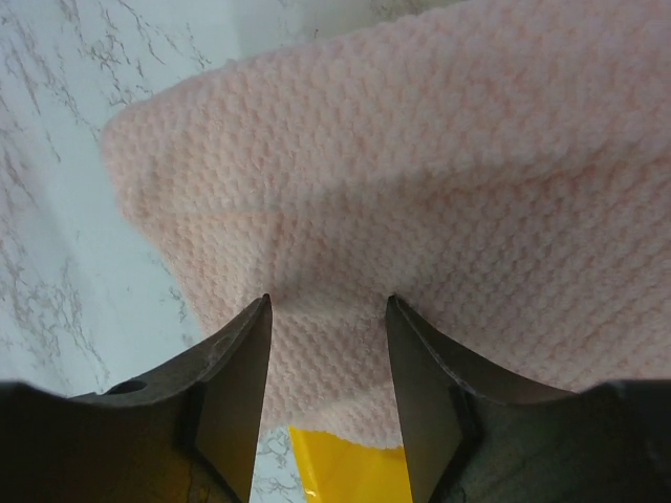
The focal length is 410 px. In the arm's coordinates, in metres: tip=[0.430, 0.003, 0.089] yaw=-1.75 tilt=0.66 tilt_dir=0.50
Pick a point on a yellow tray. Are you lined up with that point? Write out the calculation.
Yellow tray: at (341, 472)
Spot straight below the gripper: (328, 309)
Error right in the picture ≈ -0.013 m (as if seen from straight overhead; perspective puts the point's pixel right of the landing spot)
Error up in the picture ≈ -0.126 m
Picture right, in the arm's axes = (cos(yaw), sin(yaw)) = (cos(-1.75), sin(-1.75)) = (-0.178, -0.984)
Picture up, in the arm's axes = (-sin(yaw), cos(yaw)) = (0.984, -0.178)
Move = error right · picture right + error up · picture up = -0.013 · (-0.178, -0.984) + (-0.126) · (0.984, -0.178) = (-0.122, 0.035) m
New position = tip + move = (0.430, 0.003) + (-0.122, 0.035) = (0.308, 0.038) m
Length of the move = √((-0.122)² + 0.035²) = 0.127 m
Lined up (within 0.02 m)? 0.127 ≥ 0.02, so no
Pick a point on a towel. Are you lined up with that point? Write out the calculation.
Towel: at (462, 159)
Spot straight below the gripper: (328, 309)
Error right in the picture ≈ 0.042 m
Error up in the picture ≈ 0.056 m
Picture right, in the arm's axes = (cos(yaw), sin(yaw)) = (cos(-1.75), sin(-1.75)) = (-0.178, -0.984)
Picture up, in the arm's axes = (-sin(yaw), cos(yaw)) = (0.984, -0.178)
Move = error right · picture right + error up · picture up = 0.042 · (-0.178, -0.984) + 0.056 · (0.984, -0.178) = (0.048, -0.051) m
New position = tip + move = (0.430, 0.003) + (0.048, -0.051) = (0.478, -0.048) m
Length of the move = √(0.048² + (-0.051)²) = 0.070 m
Lined up (within 0.02 m)? 0.070 ≥ 0.02, so no
